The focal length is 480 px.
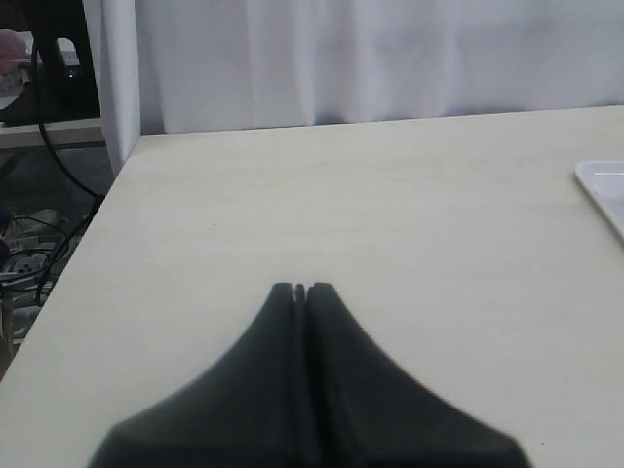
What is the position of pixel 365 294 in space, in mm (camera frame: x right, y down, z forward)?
(45, 67, 389)

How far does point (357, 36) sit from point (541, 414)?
48.1 cm

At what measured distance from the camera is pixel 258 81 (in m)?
0.640

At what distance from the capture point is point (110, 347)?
0.354m

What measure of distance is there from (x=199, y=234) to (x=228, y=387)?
1.349ft

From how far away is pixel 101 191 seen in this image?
81.4 cm

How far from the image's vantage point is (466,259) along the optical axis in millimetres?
420

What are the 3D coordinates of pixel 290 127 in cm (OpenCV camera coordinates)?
(-2.8, -12.0, 67.9)

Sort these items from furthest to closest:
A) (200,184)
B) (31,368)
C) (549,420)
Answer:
(200,184)
(31,368)
(549,420)

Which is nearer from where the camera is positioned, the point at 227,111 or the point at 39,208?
the point at 227,111

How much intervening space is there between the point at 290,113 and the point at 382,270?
1.079 feet

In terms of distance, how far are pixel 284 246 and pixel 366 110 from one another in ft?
0.987

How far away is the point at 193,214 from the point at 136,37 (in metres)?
0.267

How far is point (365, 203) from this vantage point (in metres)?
0.504

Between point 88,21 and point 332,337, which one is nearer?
point 332,337

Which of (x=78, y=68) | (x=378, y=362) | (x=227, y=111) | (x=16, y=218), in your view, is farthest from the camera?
(x=16, y=218)

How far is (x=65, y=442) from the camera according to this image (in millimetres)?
294

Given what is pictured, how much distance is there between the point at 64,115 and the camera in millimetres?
749

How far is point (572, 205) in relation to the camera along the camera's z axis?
484mm

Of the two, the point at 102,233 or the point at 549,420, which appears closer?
the point at 549,420

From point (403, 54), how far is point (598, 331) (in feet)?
1.400

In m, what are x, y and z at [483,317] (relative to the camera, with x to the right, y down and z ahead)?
(0.130, 0.079, 0.363)

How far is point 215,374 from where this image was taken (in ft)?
0.241
